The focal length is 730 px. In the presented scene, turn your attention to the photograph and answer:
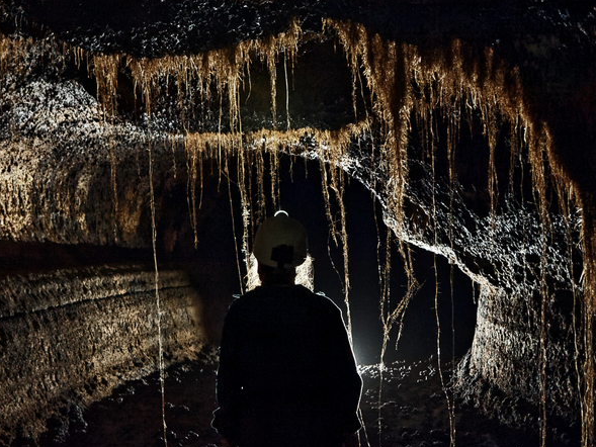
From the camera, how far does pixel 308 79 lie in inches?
231

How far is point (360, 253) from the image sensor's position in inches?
475

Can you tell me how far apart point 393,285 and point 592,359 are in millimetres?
6615

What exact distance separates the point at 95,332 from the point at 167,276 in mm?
2873

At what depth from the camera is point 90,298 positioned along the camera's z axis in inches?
307

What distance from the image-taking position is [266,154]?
34.7 feet

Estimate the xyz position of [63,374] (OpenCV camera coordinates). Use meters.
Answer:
(-2.21, 1.43, 6.74)

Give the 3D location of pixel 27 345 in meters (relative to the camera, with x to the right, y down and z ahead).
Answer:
(-2.34, 1.06, 6.21)

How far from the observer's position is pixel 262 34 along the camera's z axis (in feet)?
16.7

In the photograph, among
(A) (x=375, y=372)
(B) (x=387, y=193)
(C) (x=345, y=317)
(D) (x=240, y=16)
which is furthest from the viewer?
(C) (x=345, y=317)

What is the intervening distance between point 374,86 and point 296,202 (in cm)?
692

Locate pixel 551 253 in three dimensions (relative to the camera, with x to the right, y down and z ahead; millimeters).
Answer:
(1907, 230, 5488)

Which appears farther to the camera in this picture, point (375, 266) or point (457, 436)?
point (375, 266)

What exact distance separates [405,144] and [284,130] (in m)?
1.53

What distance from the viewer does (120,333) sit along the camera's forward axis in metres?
8.29

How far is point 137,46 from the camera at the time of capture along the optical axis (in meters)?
5.17

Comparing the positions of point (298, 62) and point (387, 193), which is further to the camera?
point (387, 193)

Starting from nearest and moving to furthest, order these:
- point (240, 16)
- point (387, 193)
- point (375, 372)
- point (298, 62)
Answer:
1. point (240, 16)
2. point (298, 62)
3. point (387, 193)
4. point (375, 372)

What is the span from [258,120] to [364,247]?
5.69 meters

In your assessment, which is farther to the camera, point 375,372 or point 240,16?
point 375,372

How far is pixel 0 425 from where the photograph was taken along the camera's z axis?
541 cm

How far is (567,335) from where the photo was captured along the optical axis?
564 centimetres

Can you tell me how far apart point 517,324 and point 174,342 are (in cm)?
494
